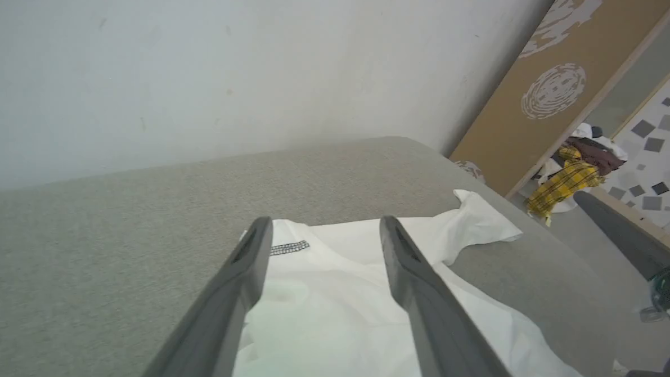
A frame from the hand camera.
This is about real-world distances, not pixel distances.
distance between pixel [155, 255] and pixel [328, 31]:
41.1 cm
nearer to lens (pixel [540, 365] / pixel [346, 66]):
Pixel [540, 365]
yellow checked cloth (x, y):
[562, 183]
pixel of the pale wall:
[202, 72]
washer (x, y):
Washer not visible
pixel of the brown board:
[540, 101]
